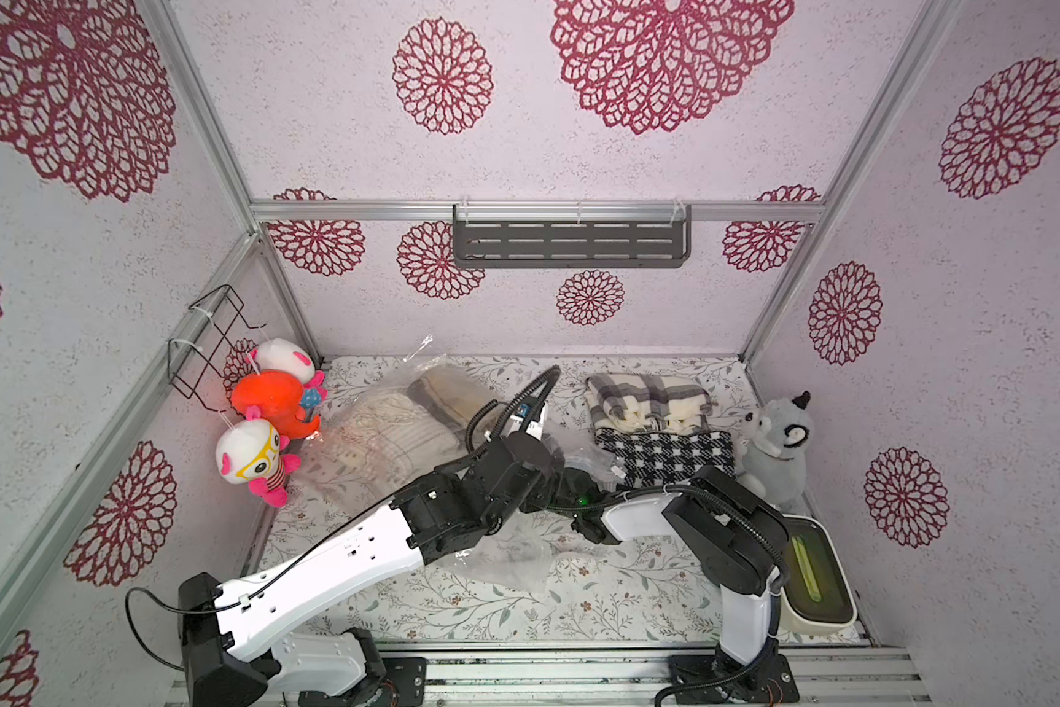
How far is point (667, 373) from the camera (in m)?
1.21
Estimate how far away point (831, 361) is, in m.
0.97
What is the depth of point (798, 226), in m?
1.00
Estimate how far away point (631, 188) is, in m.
0.93
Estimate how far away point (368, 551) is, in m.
0.44
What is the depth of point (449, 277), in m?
1.10
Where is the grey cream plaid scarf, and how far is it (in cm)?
(663, 404), 106.1 cm
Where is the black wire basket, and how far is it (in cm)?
(212, 330), 80.6 cm
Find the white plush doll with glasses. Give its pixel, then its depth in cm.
(247, 452), 80.1 cm
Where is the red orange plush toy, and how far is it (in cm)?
(277, 395), 90.1 cm
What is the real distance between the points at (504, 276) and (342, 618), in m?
0.80
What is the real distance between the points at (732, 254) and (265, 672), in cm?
113.6
